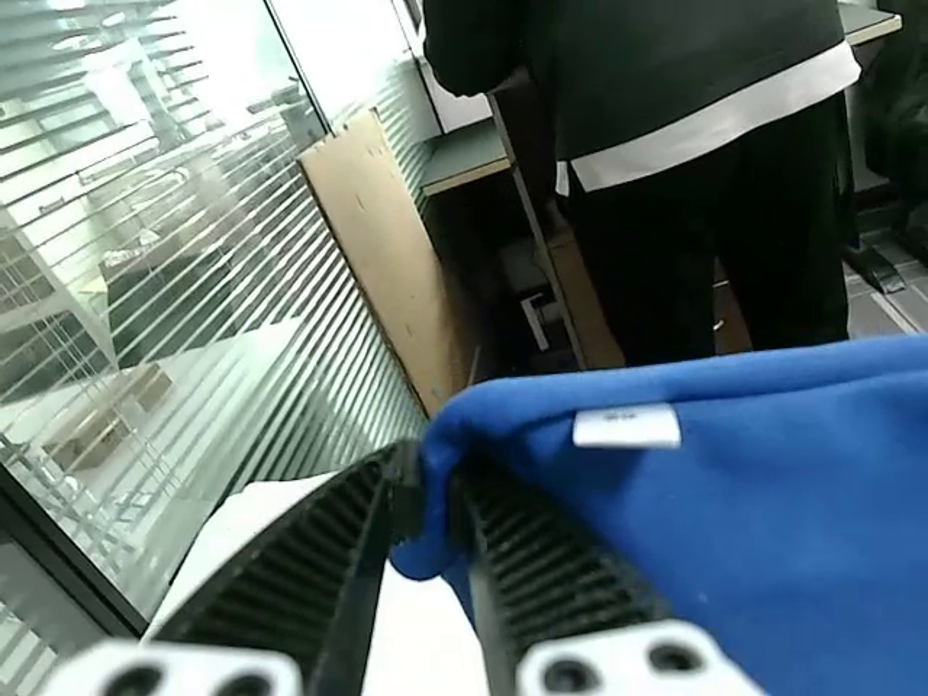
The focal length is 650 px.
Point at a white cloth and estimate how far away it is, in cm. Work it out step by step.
Position in the image: (814, 80)
Edge pixels: (710, 105), (726, 143)
Apparent size = sqrt((726 - 710)^2 + (143 - 105)^2) = 41 px
True size: about 5.1 cm
Depth = focal length * true size / apparent size = 650 * 5.1 / 41 = 80.9 cm
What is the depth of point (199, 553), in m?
0.723
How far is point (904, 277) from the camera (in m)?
2.012
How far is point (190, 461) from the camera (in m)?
0.884
